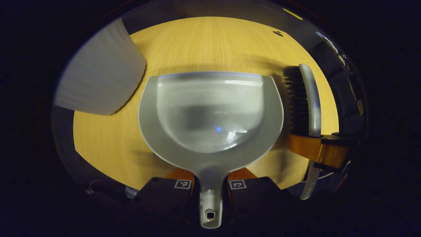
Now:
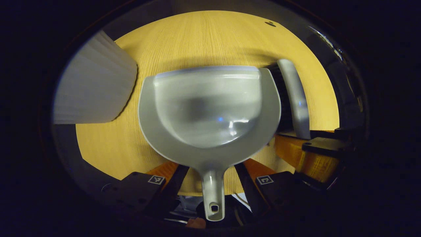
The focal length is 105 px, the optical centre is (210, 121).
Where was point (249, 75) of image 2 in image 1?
[253, 83]
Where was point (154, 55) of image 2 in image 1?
[164, 54]
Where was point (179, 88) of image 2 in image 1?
[185, 88]
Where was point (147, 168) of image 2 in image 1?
[140, 167]
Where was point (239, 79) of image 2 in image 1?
[246, 84]
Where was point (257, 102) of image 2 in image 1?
[261, 107]
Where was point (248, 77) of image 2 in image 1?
[253, 84]
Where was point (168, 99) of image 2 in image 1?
[173, 98]
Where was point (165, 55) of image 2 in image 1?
[174, 56]
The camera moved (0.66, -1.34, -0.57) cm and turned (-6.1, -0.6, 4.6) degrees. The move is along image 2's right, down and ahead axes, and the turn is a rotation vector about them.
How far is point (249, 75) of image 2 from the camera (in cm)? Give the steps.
Match in image 1: (253, 83)
Lens distortion: too large to triangulate
Depth by eye ≈ 14.9 cm
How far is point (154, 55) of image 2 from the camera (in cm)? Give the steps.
Match in image 1: (164, 54)
Lens distortion: too large to triangulate
Depth by eye ≈ 15.9 cm
